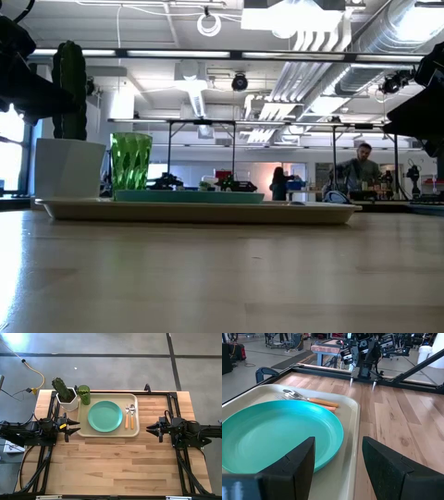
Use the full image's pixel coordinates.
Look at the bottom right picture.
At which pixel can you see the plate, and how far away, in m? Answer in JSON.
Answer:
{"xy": [278, 433], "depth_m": 0.334}

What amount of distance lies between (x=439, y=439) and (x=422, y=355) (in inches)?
181.13

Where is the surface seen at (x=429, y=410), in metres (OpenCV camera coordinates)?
(0.340, -0.022, 0.539)

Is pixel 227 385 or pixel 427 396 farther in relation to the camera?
pixel 227 385

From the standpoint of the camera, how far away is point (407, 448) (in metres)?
0.349

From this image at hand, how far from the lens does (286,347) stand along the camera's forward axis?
16.329 ft

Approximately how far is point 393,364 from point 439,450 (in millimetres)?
4146

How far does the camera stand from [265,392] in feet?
1.666

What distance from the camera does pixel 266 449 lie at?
0.290 meters

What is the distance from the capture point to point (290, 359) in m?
4.278

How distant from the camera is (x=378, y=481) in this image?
82mm

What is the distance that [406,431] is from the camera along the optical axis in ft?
1.342

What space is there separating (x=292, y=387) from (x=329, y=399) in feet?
0.446

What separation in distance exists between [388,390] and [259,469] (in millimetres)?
594

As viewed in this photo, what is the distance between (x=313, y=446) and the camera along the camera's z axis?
9.2 cm

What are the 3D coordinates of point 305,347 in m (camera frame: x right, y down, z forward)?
(-0.977, -2.425, 5.256)

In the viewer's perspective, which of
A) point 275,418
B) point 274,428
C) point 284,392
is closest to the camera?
point 274,428

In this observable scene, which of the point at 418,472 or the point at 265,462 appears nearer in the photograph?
the point at 418,472
